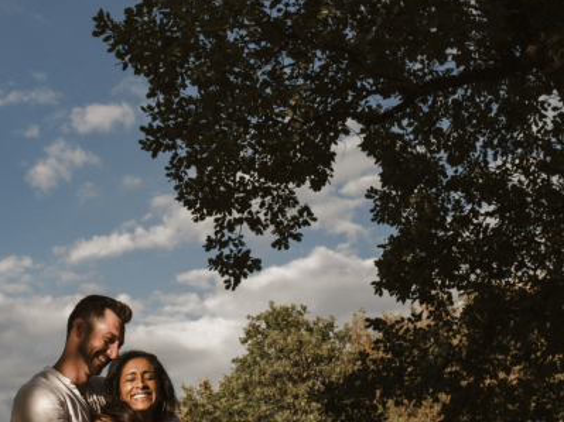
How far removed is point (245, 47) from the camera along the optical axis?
1105 cm

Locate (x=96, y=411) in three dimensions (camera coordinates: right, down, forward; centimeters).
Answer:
(-100, 108, 363)

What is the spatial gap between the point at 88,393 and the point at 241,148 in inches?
294

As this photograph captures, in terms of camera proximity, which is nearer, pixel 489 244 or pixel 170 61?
pixel 170 61

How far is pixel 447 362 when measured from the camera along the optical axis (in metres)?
14.8

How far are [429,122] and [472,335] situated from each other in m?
4.55

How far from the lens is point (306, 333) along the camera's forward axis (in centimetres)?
4085

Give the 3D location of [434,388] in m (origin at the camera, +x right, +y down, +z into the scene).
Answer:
(3.10, 3.65, 14.73)

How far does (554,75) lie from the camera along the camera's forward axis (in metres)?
11.2

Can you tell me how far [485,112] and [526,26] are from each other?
12.2ft

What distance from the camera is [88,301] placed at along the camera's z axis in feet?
12.5

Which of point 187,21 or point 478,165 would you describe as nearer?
point 187,21

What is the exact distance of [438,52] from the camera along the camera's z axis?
10621 mm

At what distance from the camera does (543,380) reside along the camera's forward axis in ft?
51.5

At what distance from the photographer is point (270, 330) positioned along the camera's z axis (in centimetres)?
4218

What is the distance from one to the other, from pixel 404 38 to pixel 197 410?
123 ft

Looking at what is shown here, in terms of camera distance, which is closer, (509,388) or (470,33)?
(470,33)

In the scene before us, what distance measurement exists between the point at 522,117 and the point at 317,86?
14.9 ft

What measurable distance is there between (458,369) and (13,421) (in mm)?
12848

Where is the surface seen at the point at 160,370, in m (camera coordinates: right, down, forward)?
(-0.68, 0.88, 3.75)

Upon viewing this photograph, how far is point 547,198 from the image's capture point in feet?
48.3
